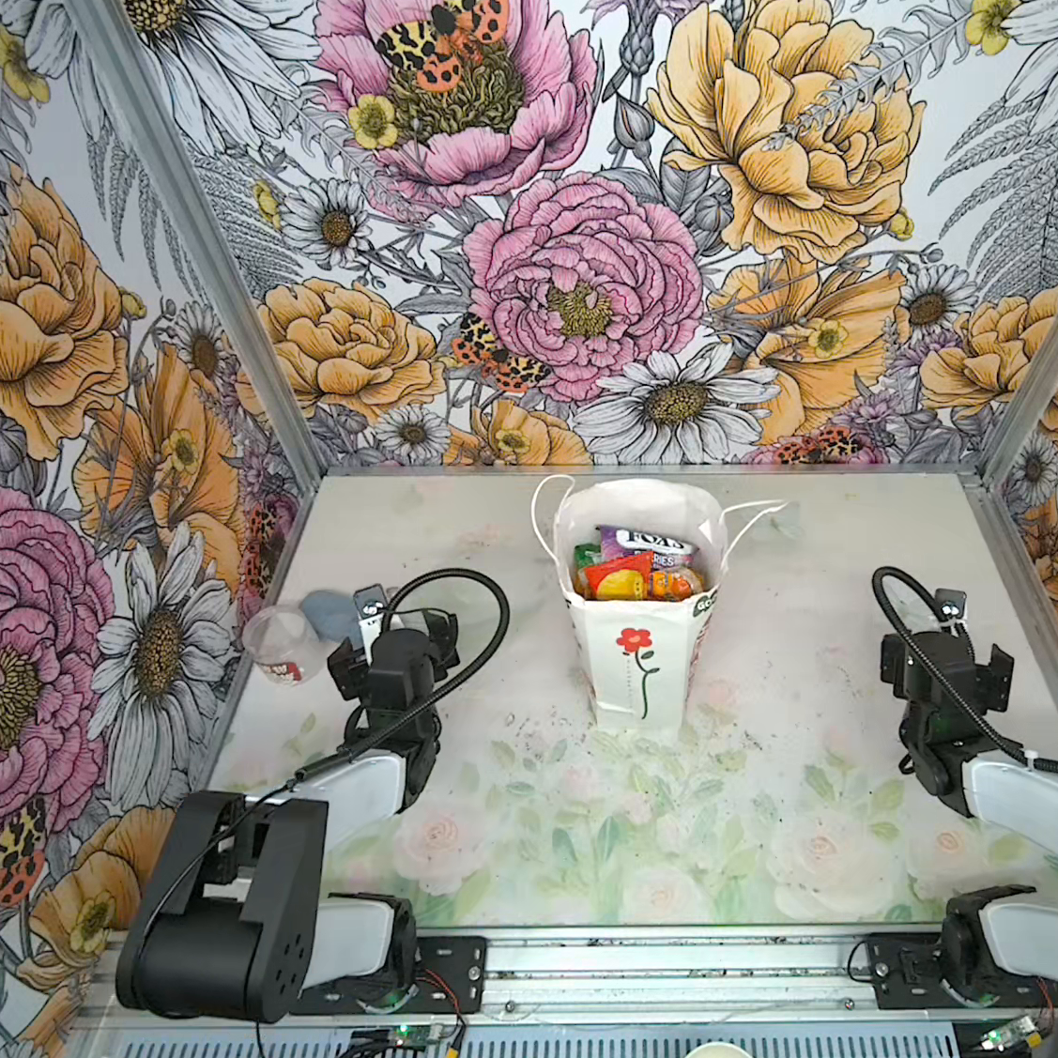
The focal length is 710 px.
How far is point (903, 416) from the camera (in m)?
1.20
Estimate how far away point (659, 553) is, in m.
0.88
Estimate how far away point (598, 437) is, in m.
1.22
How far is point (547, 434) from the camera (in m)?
1.21
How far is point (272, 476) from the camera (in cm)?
112.9
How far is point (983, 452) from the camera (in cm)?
126.6
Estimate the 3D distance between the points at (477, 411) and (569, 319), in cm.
23.3
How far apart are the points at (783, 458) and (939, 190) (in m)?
0.49
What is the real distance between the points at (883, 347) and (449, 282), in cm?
65.4
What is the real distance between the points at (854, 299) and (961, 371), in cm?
24.0
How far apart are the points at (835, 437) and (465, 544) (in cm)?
65.4
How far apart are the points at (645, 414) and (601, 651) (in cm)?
51.0
